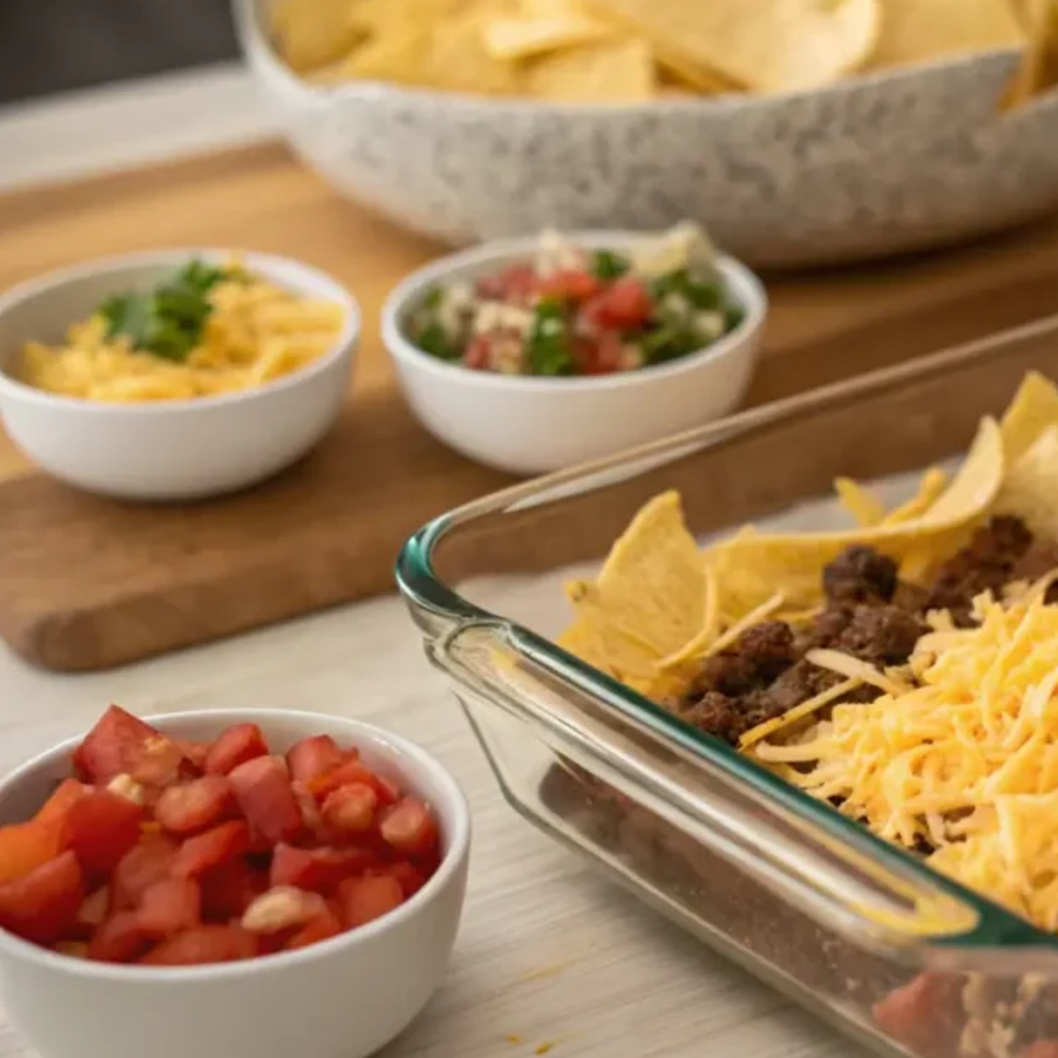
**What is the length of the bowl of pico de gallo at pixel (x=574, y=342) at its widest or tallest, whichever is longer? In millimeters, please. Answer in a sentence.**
A ruler laid along the bowl of pico de gallo at pixel (x=574, y=342) would read about 105mm.

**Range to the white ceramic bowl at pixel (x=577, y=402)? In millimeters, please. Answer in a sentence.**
The white ceramic bowl at pixel (x=577, y=402) is at a depth of 901mm.

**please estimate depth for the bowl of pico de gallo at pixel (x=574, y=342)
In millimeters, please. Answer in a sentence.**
Judging by eye, the bowl of pico de gallo at pixel (x=574, y=342) is 928mm from the camera.

